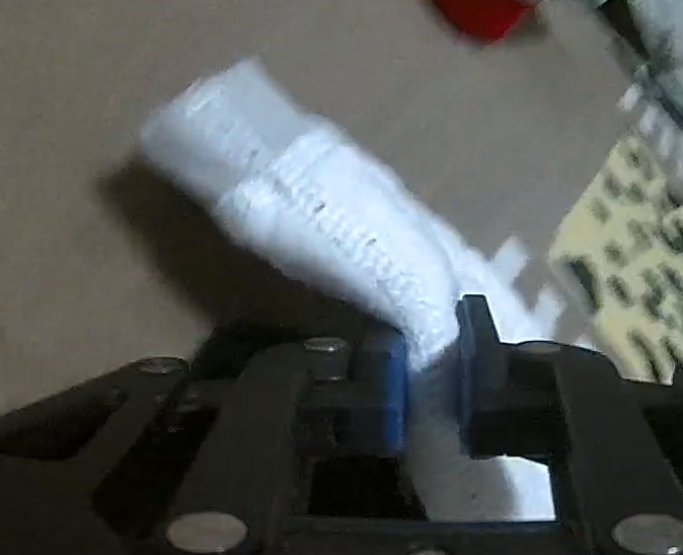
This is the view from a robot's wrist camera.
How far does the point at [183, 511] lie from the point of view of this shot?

I'd say 7.0 cm.

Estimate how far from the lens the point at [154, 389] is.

Roughly 9.3 cm from the viewpoint.

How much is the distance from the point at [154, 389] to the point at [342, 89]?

It's about 18.2 cm.

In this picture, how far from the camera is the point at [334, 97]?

24.7 cm from the camera.

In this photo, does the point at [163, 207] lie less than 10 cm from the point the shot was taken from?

no

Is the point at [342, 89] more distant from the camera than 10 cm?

yes

